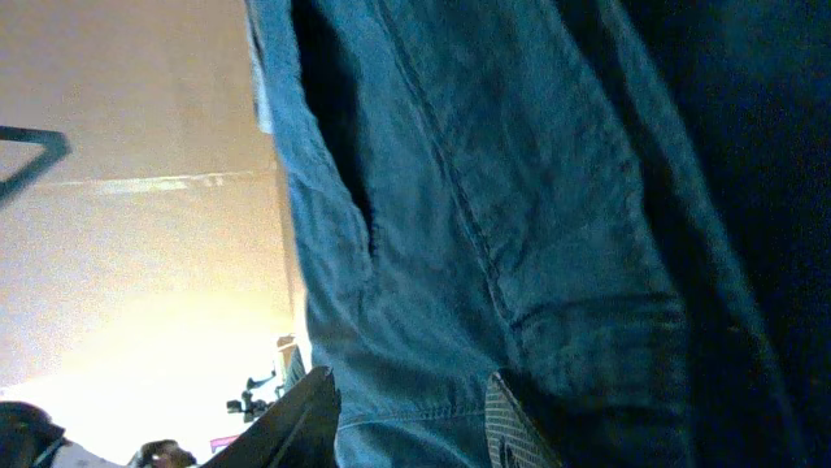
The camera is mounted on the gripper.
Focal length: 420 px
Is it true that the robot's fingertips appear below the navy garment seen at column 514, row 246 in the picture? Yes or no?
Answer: Yes
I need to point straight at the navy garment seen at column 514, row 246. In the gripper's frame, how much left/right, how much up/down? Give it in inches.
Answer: 0.9 in to the right / 1.1 in up
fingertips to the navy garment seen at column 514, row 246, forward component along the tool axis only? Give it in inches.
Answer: 0.6 in
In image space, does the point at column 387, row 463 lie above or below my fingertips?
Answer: Below
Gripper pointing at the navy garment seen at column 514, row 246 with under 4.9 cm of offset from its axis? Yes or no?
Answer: Yes
